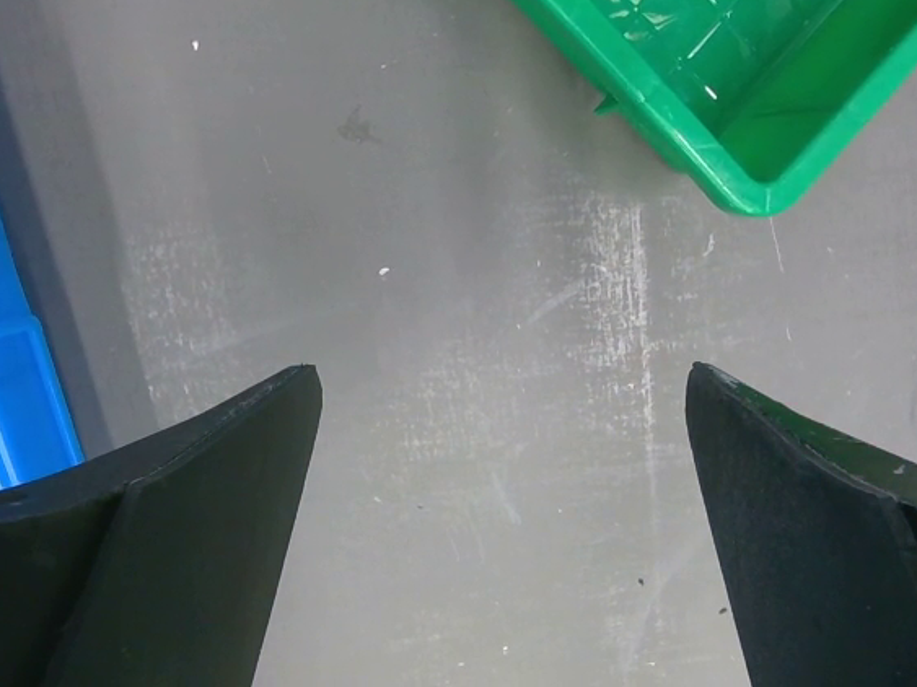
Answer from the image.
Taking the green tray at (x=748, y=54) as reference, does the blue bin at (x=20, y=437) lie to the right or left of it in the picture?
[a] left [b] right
[a]
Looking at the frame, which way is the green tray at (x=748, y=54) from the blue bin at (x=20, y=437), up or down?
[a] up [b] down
[a]
